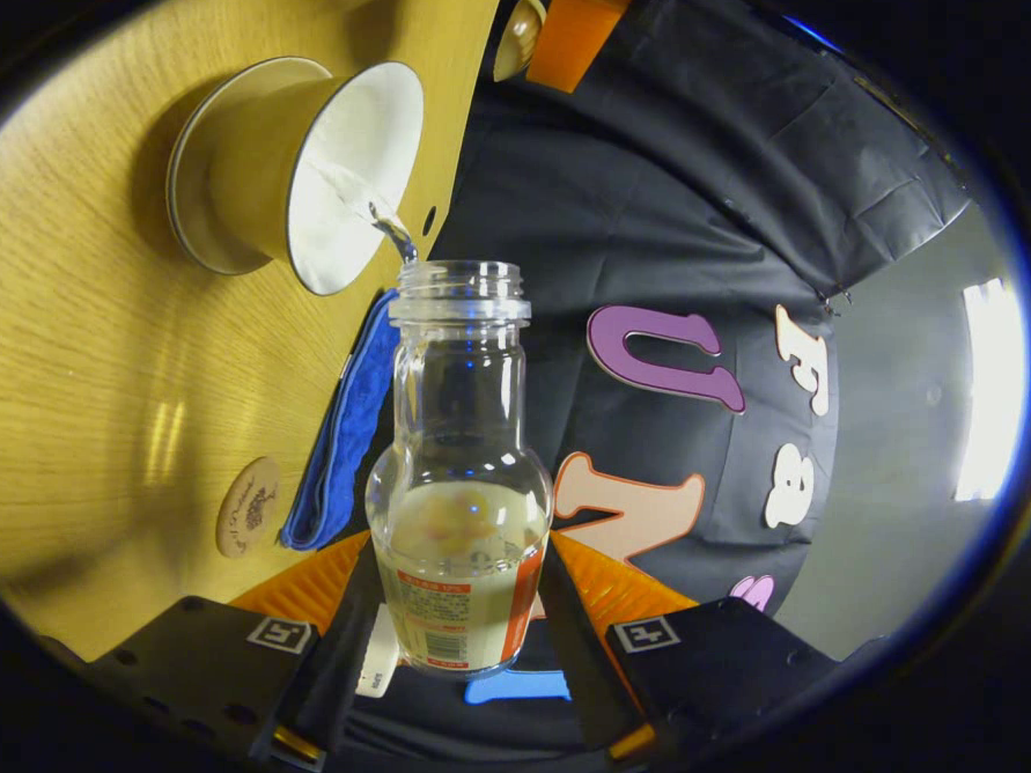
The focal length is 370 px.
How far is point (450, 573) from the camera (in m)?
0.085
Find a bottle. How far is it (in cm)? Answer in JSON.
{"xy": [459, 501], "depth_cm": 9.1}
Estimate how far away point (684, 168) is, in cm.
64.3
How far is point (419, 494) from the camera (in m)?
0.093
